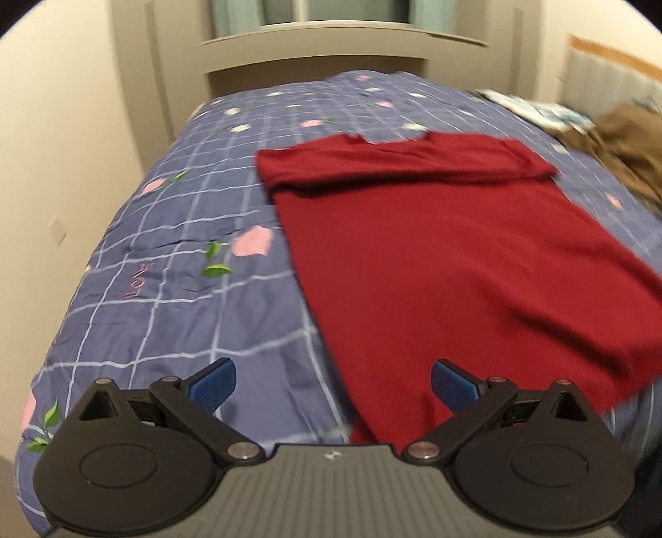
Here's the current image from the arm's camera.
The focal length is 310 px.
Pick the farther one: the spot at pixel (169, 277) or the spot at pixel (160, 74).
spot at pixel (160, 74)
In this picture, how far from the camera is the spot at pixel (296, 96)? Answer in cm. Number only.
88.1
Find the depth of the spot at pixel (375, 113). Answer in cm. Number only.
65.4
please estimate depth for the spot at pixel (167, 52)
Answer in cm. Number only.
115.4
